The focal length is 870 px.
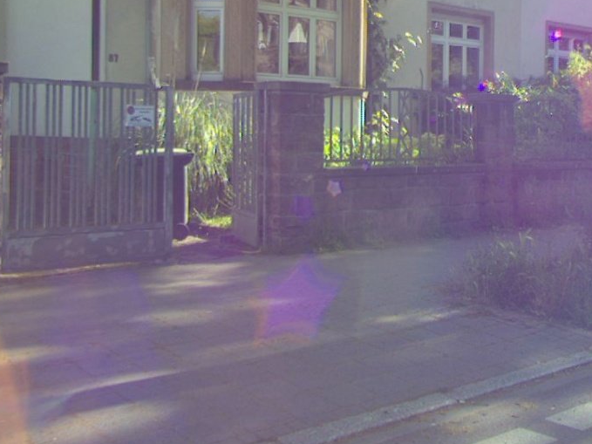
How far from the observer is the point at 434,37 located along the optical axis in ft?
58.1

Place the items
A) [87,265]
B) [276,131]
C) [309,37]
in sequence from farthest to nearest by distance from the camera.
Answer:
[309,37], [276,131], [87,265]

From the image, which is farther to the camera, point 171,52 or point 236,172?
point 171,52

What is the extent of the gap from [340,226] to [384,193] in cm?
74

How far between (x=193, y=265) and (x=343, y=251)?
68.9 inches

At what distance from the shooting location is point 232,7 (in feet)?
43.5

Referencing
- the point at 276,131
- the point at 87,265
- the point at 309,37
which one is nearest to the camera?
the point at 87,265

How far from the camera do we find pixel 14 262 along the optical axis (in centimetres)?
791

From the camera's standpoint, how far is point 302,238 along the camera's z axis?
947cm

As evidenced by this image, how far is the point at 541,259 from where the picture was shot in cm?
805

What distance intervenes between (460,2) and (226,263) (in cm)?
1133

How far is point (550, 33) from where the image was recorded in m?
19.9

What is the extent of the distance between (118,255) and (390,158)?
13.0 feet

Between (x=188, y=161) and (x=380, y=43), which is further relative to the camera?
(x=380, y=43)

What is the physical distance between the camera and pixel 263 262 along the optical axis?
8.53 meters

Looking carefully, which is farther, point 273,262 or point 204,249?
point 204,249

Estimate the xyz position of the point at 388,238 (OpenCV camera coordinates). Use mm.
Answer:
(1110, 181, 10257)

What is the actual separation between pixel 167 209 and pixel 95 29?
5626mm

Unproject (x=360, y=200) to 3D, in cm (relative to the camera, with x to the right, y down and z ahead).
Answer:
(75, -24, 997)

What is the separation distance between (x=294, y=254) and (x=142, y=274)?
1797 mm

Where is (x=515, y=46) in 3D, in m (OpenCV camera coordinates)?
(4.99, -3.82, 19.03)

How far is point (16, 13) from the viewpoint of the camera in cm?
1623

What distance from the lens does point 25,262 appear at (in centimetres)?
798
